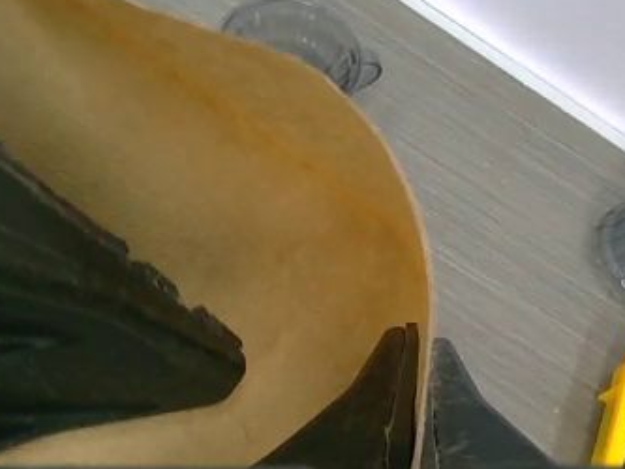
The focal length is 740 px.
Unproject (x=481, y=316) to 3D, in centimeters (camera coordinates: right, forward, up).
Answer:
(13.1, 55.7, -6.3)

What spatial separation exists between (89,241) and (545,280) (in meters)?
0.53

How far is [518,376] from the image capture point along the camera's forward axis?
1.763 feet

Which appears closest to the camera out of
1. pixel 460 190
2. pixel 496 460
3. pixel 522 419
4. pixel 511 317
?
pixel 496 460

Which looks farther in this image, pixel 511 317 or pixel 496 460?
pixel 511 317

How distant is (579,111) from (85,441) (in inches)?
25.05

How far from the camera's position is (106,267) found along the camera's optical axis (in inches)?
3.75

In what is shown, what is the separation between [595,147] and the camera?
2.144ft

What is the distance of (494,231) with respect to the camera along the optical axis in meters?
0.59

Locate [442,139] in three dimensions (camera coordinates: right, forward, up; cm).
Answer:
(11.2, 62.9, 8.2)

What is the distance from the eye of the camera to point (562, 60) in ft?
2.20

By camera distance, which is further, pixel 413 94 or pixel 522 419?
pixel 413 94

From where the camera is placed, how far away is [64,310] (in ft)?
0.30

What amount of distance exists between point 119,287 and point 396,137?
1.771 feet

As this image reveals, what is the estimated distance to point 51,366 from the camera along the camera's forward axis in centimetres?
10.2

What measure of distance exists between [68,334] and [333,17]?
496 millimetres

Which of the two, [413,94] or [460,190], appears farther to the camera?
[413,94]

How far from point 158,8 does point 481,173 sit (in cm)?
30.2

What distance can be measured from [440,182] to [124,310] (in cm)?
53.0

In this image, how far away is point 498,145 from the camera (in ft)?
2.09

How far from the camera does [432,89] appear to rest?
0.65 m

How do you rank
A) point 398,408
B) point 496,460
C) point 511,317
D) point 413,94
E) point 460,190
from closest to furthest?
point 496,460 < point 398,408 < point 511,317 < point 460,190 < point 413,94

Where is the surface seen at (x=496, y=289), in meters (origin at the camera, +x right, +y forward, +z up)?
(0.146, 0.569, -0.044)
